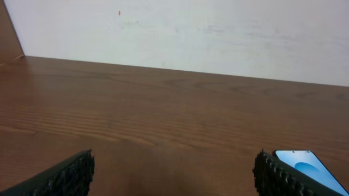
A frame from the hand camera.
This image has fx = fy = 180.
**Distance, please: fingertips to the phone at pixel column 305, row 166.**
Looks like 305 mm.

